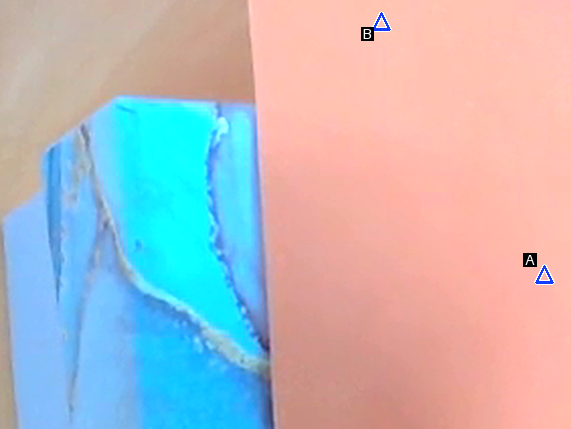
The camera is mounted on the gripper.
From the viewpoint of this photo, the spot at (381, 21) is 0.08 meters away.
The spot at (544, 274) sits 0.09 meters from the camera.
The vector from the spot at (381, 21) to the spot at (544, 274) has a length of 0.04 meters.
